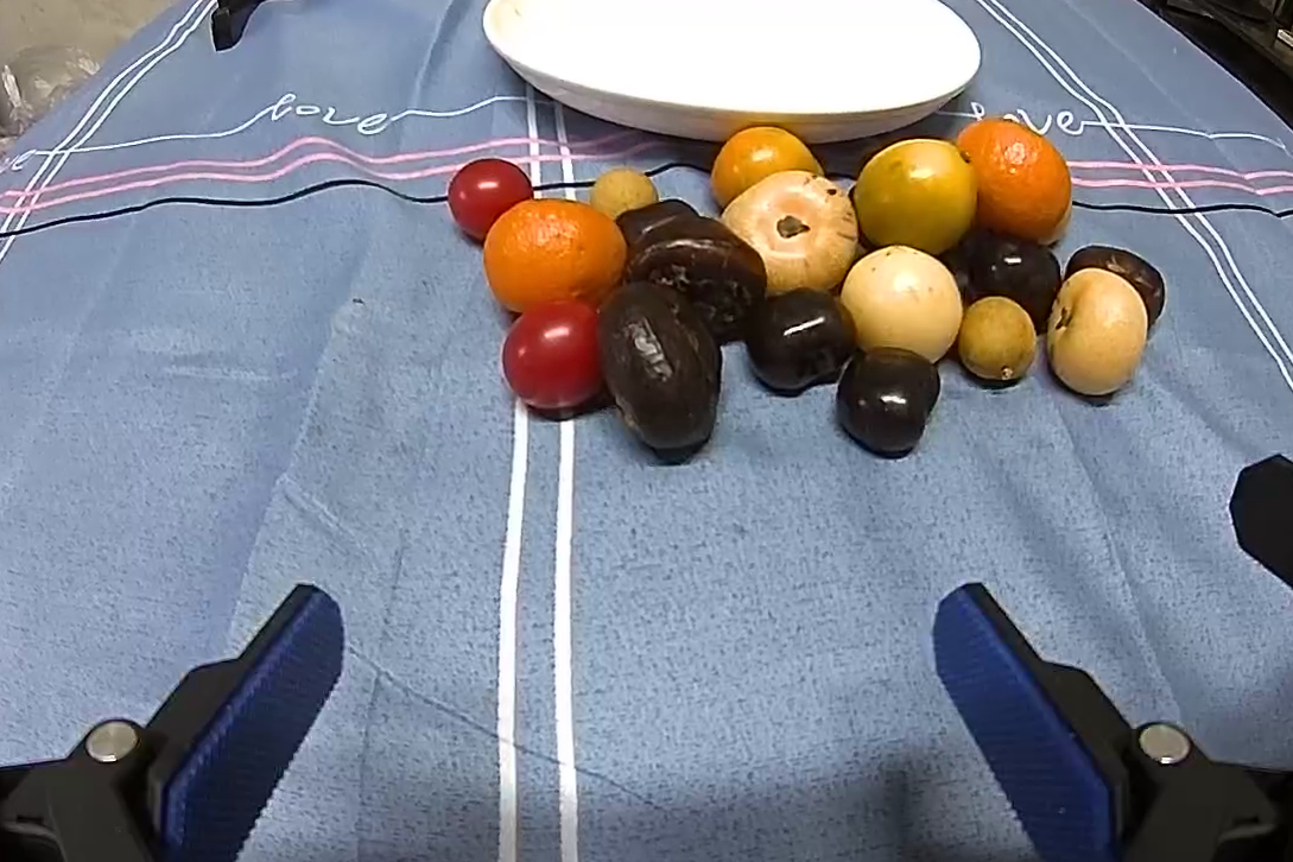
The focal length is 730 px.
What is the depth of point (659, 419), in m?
0.183
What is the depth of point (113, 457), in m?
0.200
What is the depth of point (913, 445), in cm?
19.6
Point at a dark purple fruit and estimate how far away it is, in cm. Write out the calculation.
Location: (803, 331)
Edges: (750, 355), (853, 323)
Span in pixels = √((853 − 750)² + (355 − 323)²) = 108 px
Real span ≈ 3.2 cm
Distance = focal length × real span ÷ span in pixels = 730 × 3.2 ÷ 108 = 21.6 cm
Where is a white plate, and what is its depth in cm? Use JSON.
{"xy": [704, 42], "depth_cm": 36.9}
